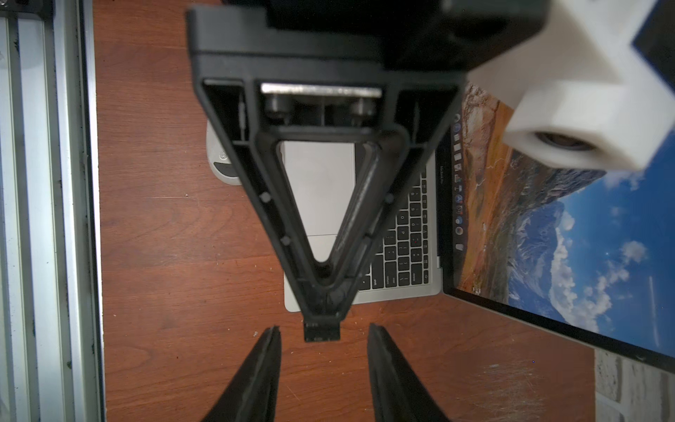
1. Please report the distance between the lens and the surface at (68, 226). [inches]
9.7 inches
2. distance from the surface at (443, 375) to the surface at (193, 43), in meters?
0.444 meters
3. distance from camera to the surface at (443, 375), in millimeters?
346 millimeters
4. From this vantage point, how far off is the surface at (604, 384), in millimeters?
403 millimeters
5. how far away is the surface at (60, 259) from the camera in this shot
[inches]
9.8 inches
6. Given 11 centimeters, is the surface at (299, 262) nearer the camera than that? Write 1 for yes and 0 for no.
1
